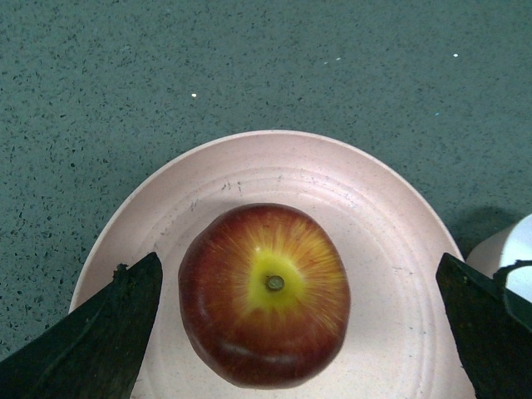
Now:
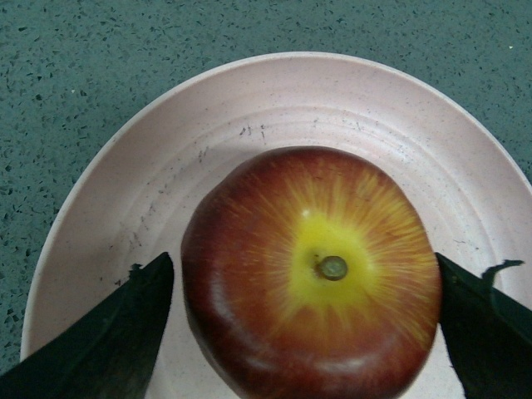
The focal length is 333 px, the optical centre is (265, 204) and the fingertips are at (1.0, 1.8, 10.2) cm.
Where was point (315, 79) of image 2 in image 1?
[277, 147]
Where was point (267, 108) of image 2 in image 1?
[242, 169]
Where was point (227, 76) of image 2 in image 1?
[211, 149]
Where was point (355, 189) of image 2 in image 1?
[290, 233]
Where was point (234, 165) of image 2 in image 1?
[217, 213]
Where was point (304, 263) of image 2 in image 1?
[258, 281]
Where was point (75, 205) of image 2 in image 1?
[101, 245]
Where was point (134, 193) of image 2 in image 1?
[142, 235]
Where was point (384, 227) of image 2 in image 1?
[308, 256]
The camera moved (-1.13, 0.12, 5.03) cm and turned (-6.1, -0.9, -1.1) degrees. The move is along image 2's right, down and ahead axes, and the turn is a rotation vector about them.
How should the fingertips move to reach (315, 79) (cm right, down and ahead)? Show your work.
In image 1: (277, 147)
Lens distortion: small
With the camera's turn undone = (277, 147) rotated by (6.1, 0.9, 1.1) degrees = (284, 110)
Parallax in x = 284 - 315 = -31 px
Pixels from centre = 284 - 265 = 19 px
Depth = (focal length · move right - pixels from centre · move ahead) / parallax = (333 · (-1.13) - 19 · 5.03) / (-31) = (-376.29 - 95.57) / (-31) = -471.86 / (-31) = 15.2 cm
Right of the camera = (x - centre x) · depth / focal length = (315 - 265) · 15.2 / 333 = 2.3 cm
Down from the camera = (y - centre y) · depth / focal length = (79 - 204) · 15.2 / 333 = -5.7 cm
Offset = (right, down, depth) - fingertips = (2.3, -5.7, 15.2) - (1.0, 1.8, 10.2) = (1.3, -7.5, 5.0) cm
Between the fingers? no
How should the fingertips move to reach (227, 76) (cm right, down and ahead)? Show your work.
In image 1: (211, 149)
Lens distortion: small
With the camera's turn undone = (211, 149) rotated by (6.1, 0.9, 1.1) degrees = (217, 111)
Parallax in y = 111 - 76 = 35 px
Pixels from centre = 111 - 204 = -93 px
Depth = (focal length · move down - pixels from centre · move ahead) / parallax = (333 · 0.12 - (-93) · 5.03) / 35 = (39.96 - (-467.79)) / 35 = 507.75 / 35 = 14.5 cm
Right of the camera = (x - centre x) · depth / focal length = (227 - 265) · 14.5 / 333 = -1.7 cm
Down from the camera = (y - centre y) · depth / focal length = (76 - 204) · 14.5 / 333 = -5.6 cm
Offset = (right, down, depth) - fingertips = (-1.7, -5.6, 14.5) - (1.0, 1.8, 10.2) = (-2.7, -7.4, 4.3) cm
Between the fingers? no
